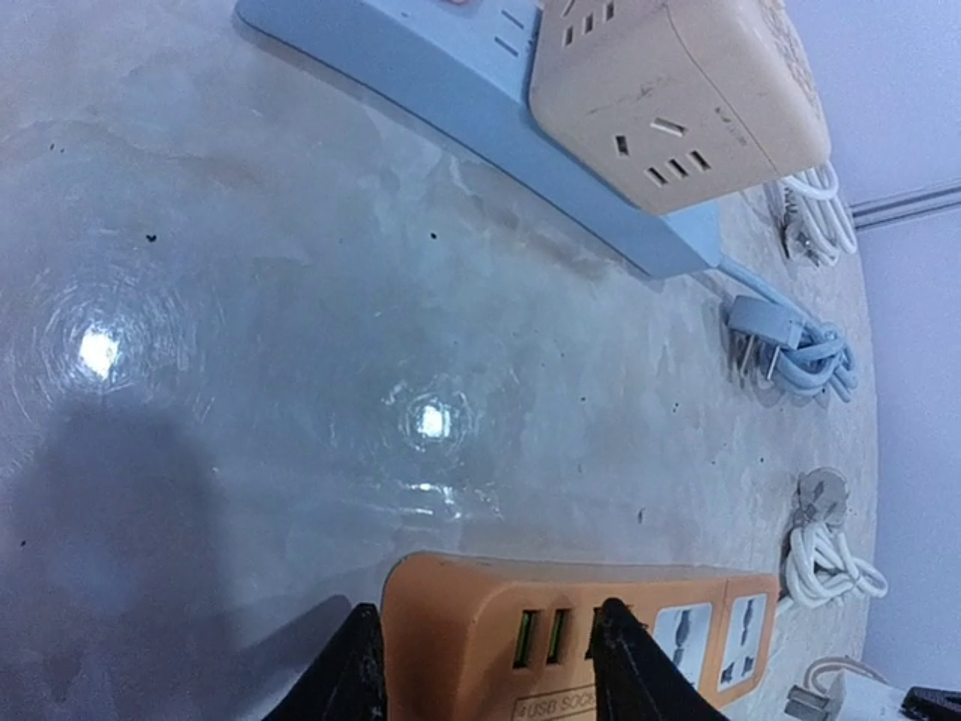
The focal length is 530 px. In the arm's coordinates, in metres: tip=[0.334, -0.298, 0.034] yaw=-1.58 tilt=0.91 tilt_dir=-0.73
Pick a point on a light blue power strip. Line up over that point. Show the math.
Light blue power strip: at (452, 63)
Going straight down, the gripper lands at: (488, 624)
Gap right in the picture ≈ -0.008 m
Gap up in the picture ≈ 0.120 m
Picture right, in the arm's axes = (cos(yaw), sin(yaw)) = (cos(-1.58), sin(-1.58)) = (-0.009, -1.000)
Picture up, in the arm's axes = (-sin(yaw), cos(yaw)) = (1.000, -0.009)
Move = gap right × picture right + gap up × picture up = -0.008 × (-0.009, -1.000) + 0.120 × (1.000, -0.009) = (0.120, 0.007) m
Target = tip + move = (0.334, -0.298) + (0.120, 0.007) = (0.454, -0.291) m
Distance to move = √(0.120² + 0.007²) = 0.120 m
Lined up to begin with (within 0.02 m)? 0.120 ≥ 0.02, so no
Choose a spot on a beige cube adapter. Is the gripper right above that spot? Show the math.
Beige cube adapter: at (685, 101)
Going straight down, the gripper lands at: (488, 624)
Gap right in the picture ≈ 0.023 m
Gap up in the picture ≈ 0.103 m
Picture right, in the arm's axes = (cos(yaw), sin(yaw)) = (cos(-1.58), sin(-1.58)) = (-0.009, -1.000)
Picture up, in the arm's axes = (-sin(yaw), cos(yaw)) = (1.000, -0.009)
Move = gap right × picture right + gap up × picture up = 0.023 × (-0.009, -1.000) + 0.103 × (1.000, -0.009) = (0.103, -0.024) m
Target = tip + move = (0.334, -0.298) + (0.103, -0.024) = (0.437, -0.322) m
Distance to move = √(0.103² + (-0.024)²) = 0.106 m
Lined up (within 0.02 m)? 0.106 ≥ 0.02, so no
